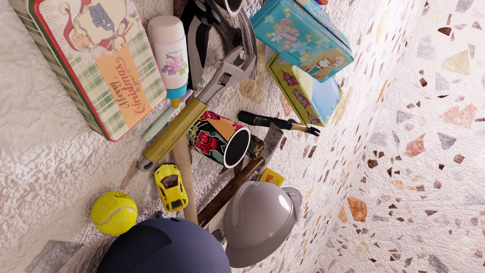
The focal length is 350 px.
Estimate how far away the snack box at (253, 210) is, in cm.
97.8
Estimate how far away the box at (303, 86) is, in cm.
86.4
